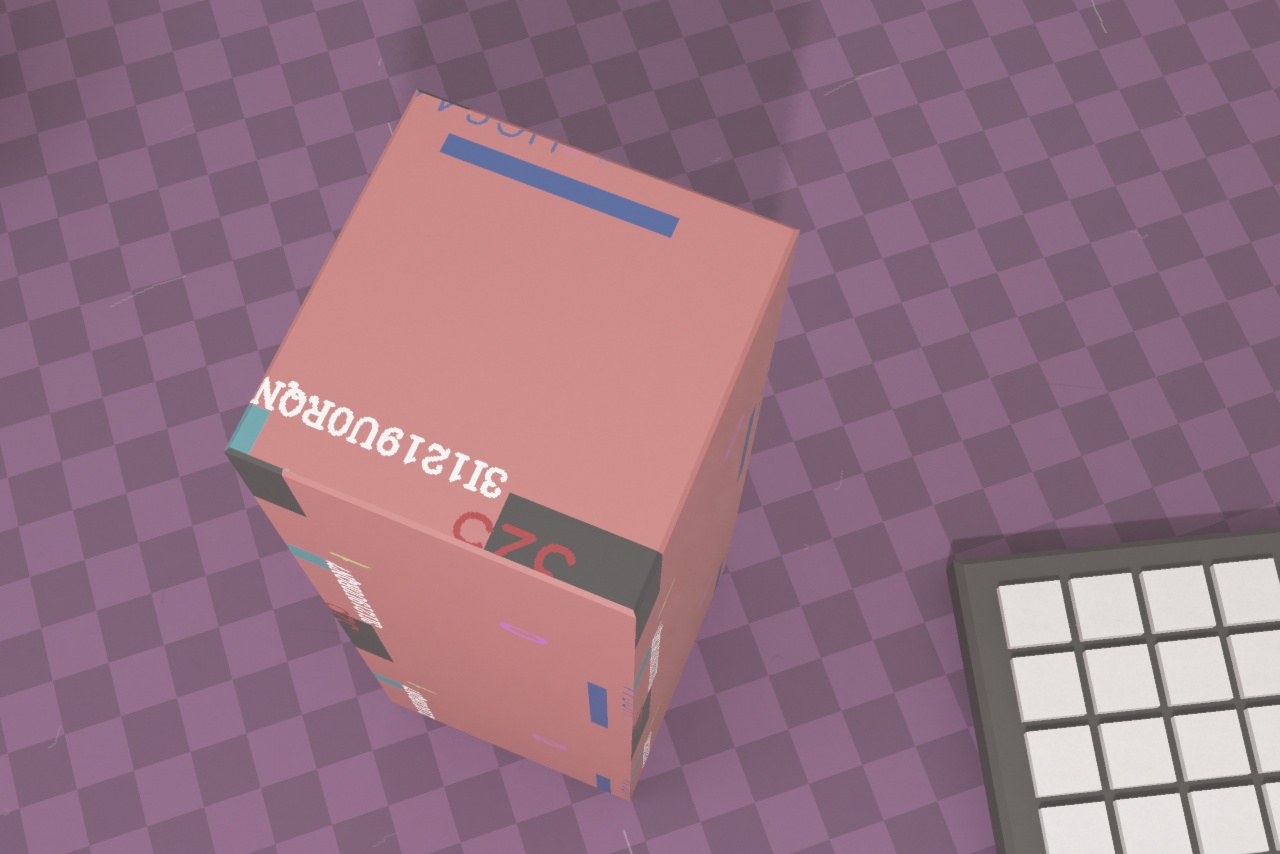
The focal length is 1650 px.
What distance separates the box at (521,431) from the camera? -> 0.250 m, roughly.
What distance separates pixel (1233,642) from the camera? -> 0.423 m, roughly.
What distance separates pixel (628,205) from the camera? -> 0.263 m, roughly.
What distance separates pixel (763,221) from the camera? -> 0.263 m, roughly.
